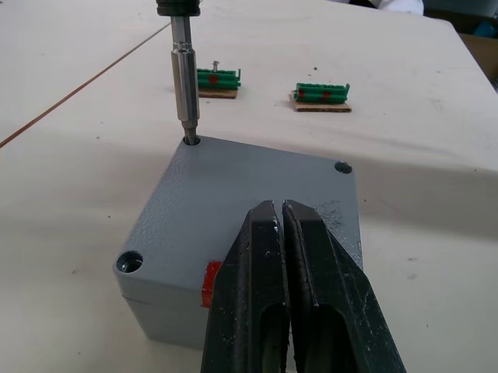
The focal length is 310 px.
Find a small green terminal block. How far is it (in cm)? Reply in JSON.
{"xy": [319, 93], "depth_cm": 27.0}
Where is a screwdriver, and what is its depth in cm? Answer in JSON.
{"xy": [180, 34], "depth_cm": 10.7}
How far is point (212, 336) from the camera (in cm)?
5.6
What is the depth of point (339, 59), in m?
0.357
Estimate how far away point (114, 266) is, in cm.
9.0
